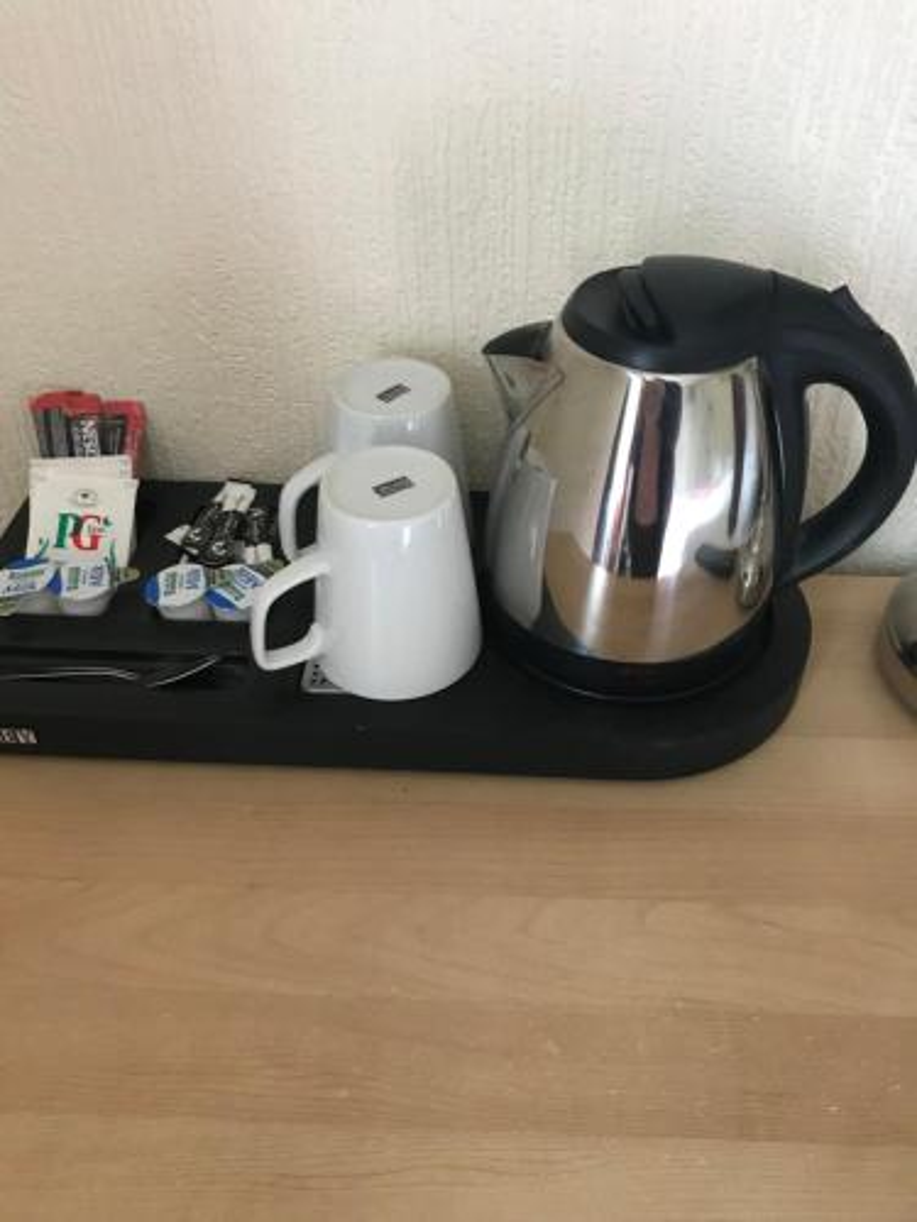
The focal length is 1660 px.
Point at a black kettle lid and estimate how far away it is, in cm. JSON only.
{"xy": [673, 314], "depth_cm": 77.1}
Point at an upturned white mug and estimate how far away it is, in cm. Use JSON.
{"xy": [380, 575], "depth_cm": 81.4}
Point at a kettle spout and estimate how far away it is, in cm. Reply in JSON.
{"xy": [522, 367], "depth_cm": 83.9}
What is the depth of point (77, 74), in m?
0.863
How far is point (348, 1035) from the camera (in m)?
0.762
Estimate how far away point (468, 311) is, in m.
0.935
